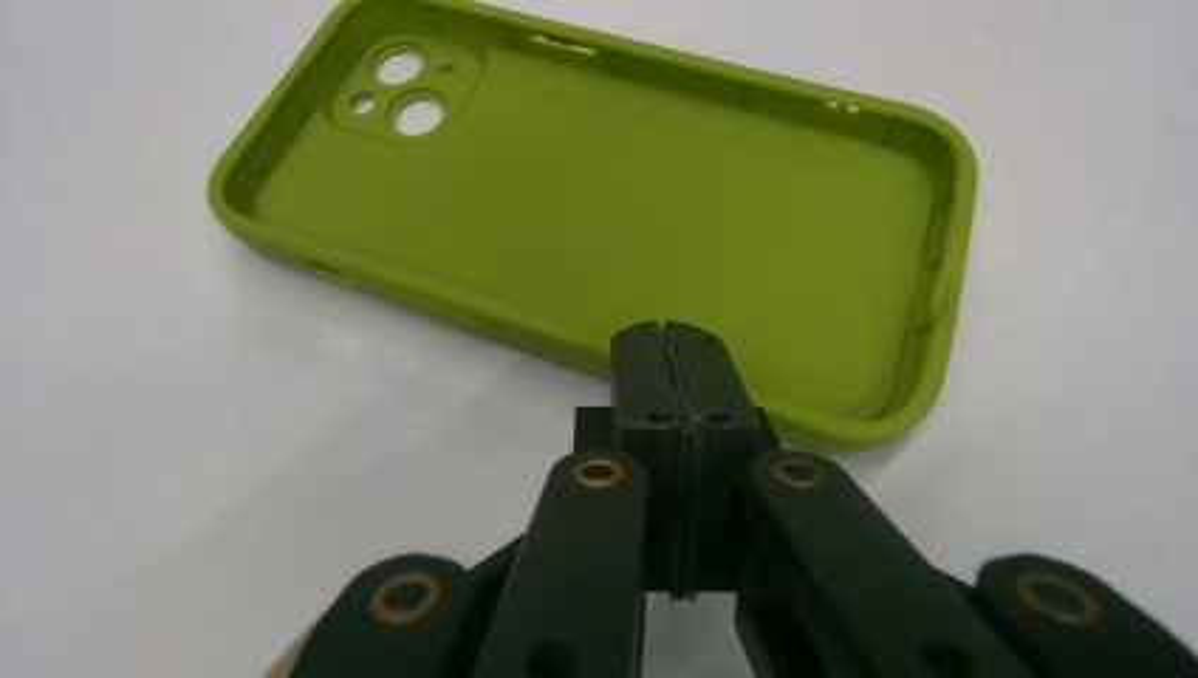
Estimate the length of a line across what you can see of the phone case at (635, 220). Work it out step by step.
Physical size ≈ 15.3 cm
Opposite edges: (249, 124), (956, 301)
Apparent size = sqrt((956 - 249)^2 + (301 - 124)^2) = 729 px
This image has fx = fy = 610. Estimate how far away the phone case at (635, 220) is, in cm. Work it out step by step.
Depth = focal length * physical size / apparent size = 610 * 15.3 / 729 = 12.8 cm
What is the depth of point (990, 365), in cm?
11.7
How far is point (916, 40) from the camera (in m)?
0.150
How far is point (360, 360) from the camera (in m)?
0.126
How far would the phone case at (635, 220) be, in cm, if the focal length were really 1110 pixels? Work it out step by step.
Depth = focal length * physical size / apparent size = 1110 * 15.3 / 729 = 23.3 cm
